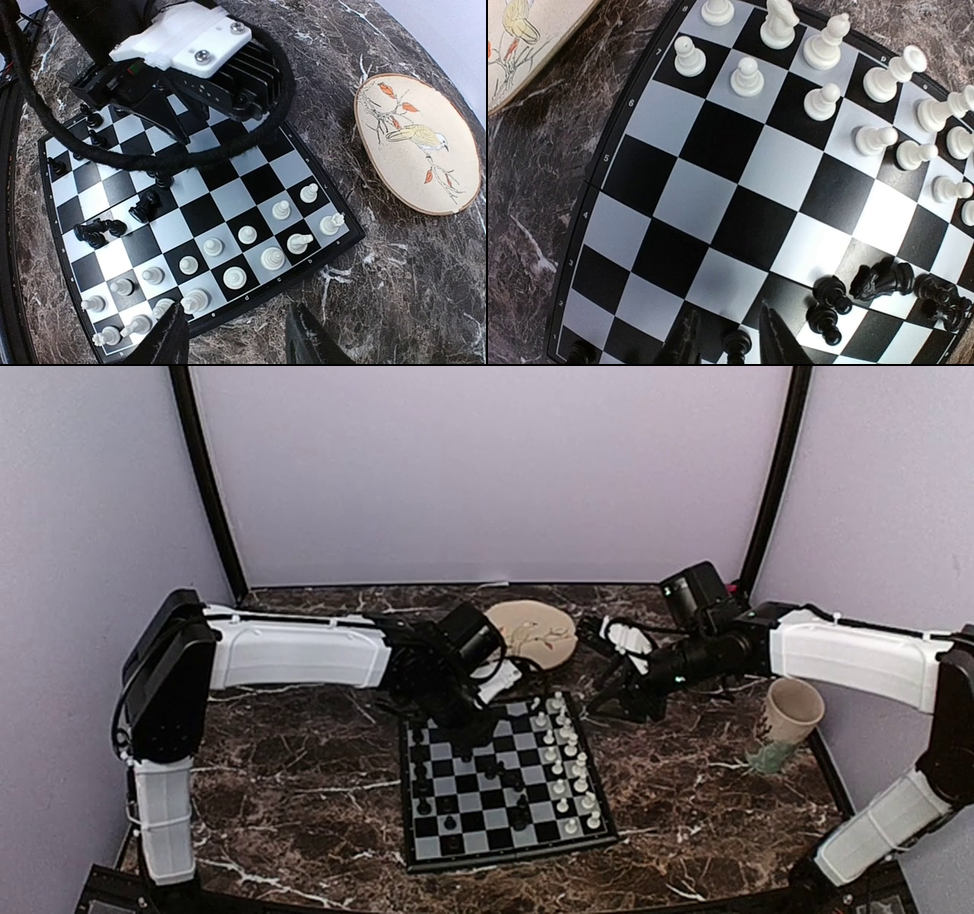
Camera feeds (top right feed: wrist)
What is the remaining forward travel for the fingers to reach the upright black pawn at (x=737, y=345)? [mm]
8 mm.

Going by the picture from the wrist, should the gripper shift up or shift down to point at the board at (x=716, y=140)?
Up.

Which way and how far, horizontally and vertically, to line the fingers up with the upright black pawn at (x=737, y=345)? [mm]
4 mm to the right, 34 mm down.

